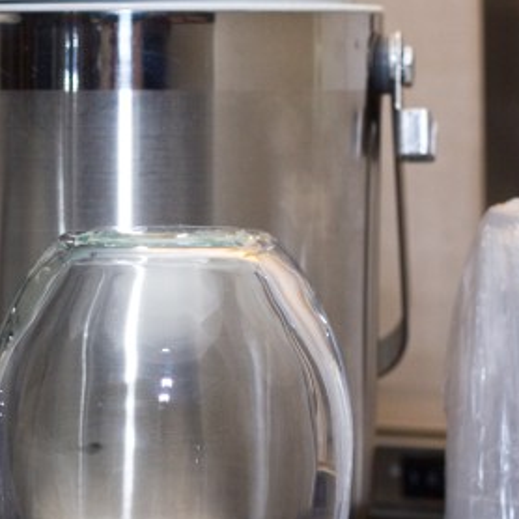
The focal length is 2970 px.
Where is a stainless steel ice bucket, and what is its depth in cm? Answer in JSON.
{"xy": [116, 109], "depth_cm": 84.5}
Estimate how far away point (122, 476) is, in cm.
71.7
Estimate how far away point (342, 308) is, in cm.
87.3
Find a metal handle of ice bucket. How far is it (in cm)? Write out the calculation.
Location: (404, 152)
Edge pixels: (392, 368), (400, 36)
Size in pixels = √((400 - 392)² + (368 - 36)²) = 332 px
Real size ≈ 10.0 cm
Depth = focal length · real size / size in pixels = 2970 · 10.0 / 332 = 89.5 cm
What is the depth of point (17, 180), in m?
0.853
